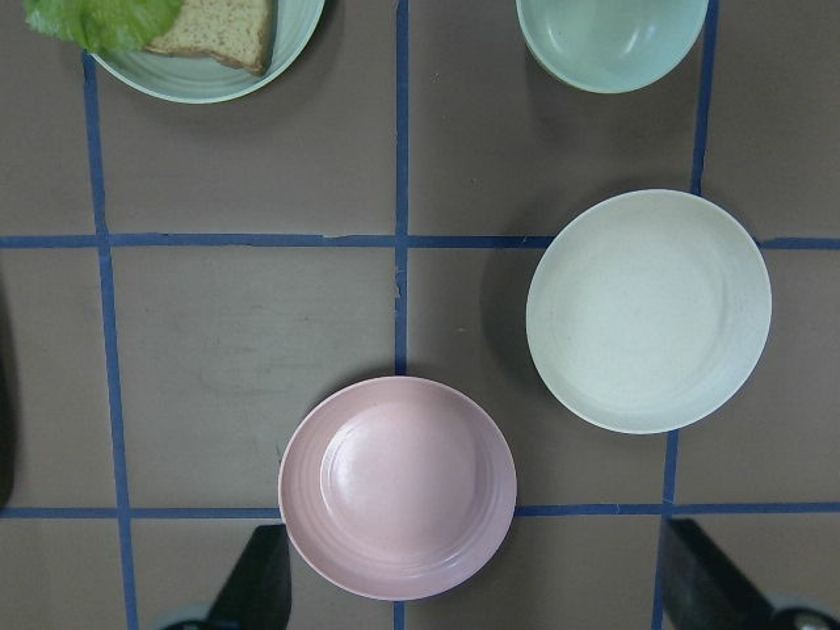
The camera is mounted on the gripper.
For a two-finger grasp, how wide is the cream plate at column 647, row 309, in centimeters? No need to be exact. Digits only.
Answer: 20
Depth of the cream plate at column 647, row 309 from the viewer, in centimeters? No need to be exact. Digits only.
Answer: 51
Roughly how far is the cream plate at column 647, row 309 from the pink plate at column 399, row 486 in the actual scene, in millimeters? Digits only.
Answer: 263
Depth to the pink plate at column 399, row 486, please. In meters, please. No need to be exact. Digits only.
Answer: 0.54
